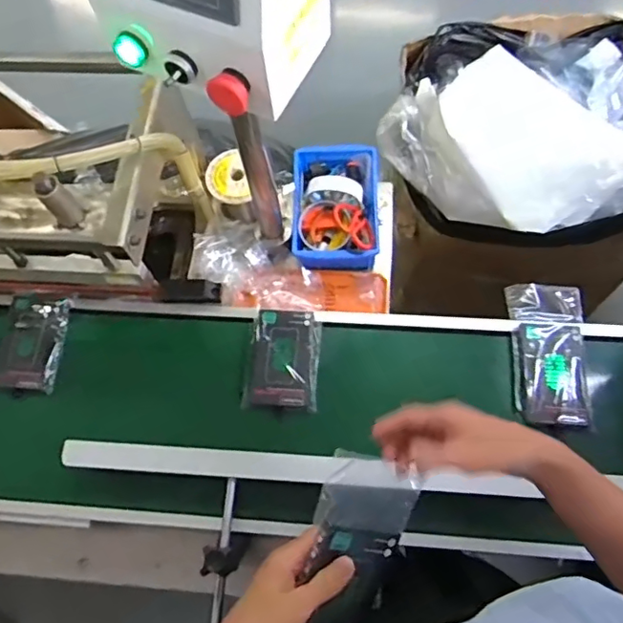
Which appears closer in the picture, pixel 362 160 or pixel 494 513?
pixel 494 513

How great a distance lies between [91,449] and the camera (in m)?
0.684

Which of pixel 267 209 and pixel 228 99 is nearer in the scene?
pixel 228 99

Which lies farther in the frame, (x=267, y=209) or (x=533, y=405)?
(x=267, y=209)

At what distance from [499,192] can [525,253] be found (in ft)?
0.416

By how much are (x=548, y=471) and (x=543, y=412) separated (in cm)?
24.9

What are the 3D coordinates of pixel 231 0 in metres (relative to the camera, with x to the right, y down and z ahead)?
(-0.060, -0.235, 0.429)

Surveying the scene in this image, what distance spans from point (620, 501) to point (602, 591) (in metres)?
0.116

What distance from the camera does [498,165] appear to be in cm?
104.5

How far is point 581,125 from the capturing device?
1.023 metres

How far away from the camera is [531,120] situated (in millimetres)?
1042

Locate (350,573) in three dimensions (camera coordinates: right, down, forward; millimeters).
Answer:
(32, 214, 464)

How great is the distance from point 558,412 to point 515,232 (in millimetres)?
435

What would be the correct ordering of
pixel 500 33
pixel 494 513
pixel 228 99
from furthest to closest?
1. pixel 500 33
2. pixel 494 513
3. pixel 228 99

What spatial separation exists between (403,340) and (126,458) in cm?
38.0

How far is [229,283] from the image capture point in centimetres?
87.4

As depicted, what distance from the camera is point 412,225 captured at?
1.168 m

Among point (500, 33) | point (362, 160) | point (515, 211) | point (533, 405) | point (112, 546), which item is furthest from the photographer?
point (500, 33)

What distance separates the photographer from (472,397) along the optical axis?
73.6 cm

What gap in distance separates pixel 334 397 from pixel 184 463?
0.751 feet

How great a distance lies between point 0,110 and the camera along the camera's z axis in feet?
5.267

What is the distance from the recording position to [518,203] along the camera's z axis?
1.035 meters

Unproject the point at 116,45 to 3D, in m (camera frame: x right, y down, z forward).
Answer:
(-0.179, -0.244, 0.521)
